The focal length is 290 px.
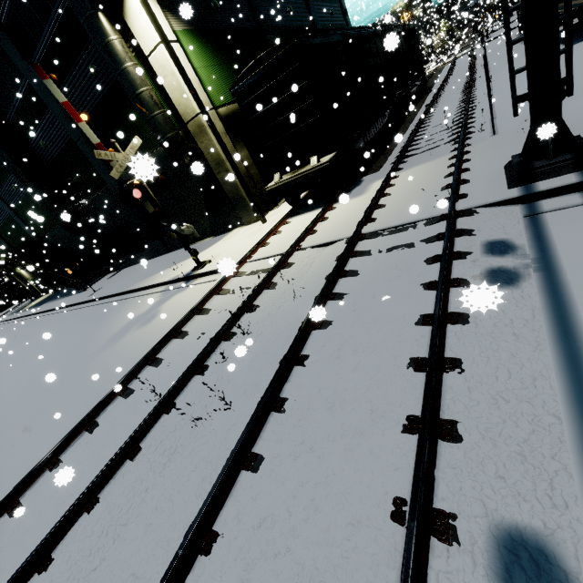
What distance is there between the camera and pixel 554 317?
344 centimetres

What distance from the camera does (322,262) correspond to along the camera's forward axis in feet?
23.5

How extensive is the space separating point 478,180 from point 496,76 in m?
15.9

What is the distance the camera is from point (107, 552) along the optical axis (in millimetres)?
3580

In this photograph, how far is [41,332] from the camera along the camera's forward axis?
18.2 meters

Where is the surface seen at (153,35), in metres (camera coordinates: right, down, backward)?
(-5.06, -9.36, -10.68)

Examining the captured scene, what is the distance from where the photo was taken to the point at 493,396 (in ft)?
9.57

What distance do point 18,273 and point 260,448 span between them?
1819 inches

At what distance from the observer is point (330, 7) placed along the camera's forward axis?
79.2 feet

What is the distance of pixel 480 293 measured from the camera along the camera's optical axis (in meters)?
1.46

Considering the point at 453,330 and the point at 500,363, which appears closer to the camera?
the point at 500,363

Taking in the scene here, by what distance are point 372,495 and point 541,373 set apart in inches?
82.2

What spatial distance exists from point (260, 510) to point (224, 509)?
1.50 ft

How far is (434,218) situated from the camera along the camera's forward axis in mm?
6223

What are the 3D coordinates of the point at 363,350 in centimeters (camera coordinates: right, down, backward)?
(102, 84, -416)

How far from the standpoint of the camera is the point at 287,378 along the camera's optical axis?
4.36 meters

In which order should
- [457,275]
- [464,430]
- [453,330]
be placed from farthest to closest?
[457,275], [453,330], [464,430]

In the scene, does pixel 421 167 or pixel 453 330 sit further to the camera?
pixel 421 167

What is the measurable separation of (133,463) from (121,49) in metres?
13.4

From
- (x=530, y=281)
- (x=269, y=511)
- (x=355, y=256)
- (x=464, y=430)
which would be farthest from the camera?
(x=355, y=256)

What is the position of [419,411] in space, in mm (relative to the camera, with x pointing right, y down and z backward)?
(1345, 1259, -3064)

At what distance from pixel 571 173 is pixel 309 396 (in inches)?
236
